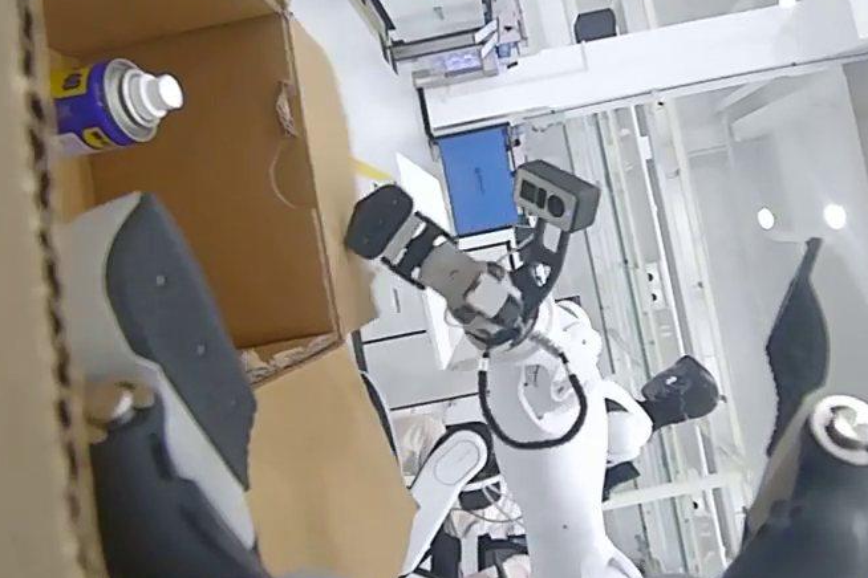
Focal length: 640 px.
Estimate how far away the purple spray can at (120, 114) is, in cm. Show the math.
Physical span ≈ 4.7 cm
Endpoints: (112, 58), (126, 148)
Span in the image = √((126 - 112)² + (148 - 58)²) = 91 px
Depth = focal length · physical span / span in the image = 640 · 4.7 / 91 = 33.1 cm
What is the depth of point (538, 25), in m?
6.458
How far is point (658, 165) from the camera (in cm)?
709.0
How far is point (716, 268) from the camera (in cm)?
675.5
